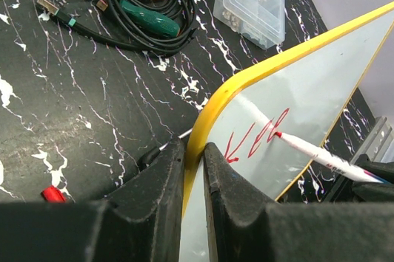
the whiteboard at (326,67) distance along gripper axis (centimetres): 9
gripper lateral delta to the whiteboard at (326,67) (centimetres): right by 10
